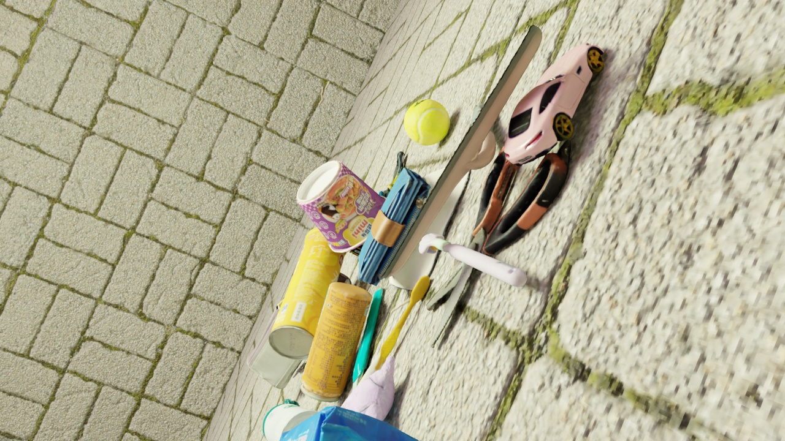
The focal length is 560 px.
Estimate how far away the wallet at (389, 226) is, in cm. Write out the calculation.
Edges: (418, 174), (361, 281)
Actual size ≈ 14.3 cm
Size in pixels = sqrt((418 - 361)^2 + (281 - 174)^2) = 121 px
Distance from the camera = focal length * actual size / size in pixels = 560 * 14.3 / 121 = 66.2 cm
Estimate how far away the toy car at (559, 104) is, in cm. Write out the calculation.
Edges: (578, 45), (523, 164)
Actual size ≈ 10.4 cm
Size in pixels = sqrt((578 - 523)^2 + (164 - 45)^2) = 131 px
Distance from the camera = focal length * actual size / size in pixels = 560 * 10.4 / 131 = 44.5 cm
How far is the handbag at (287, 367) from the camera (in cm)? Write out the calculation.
Edges: (341, 273), (274, 387)
Actual size ≈ 22.5 cm
Size in pixels = sqrt((341 - 274)^2 + (387 - 273)^2) = 132 px
Distance from the camera = focal length * actual size / size in pixels = 560 * 22.5 / 132 = 95.5 cm
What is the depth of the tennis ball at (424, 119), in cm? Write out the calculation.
Edges: (403, 121), (450, 121)
Actual size ≈ 6.7 cm
Size in pixels = 450 - 403 = 47 px
Distance from the camera = focal length * actual size / size in pixels = 560 * 6.7 / 47 = 79.8 cm
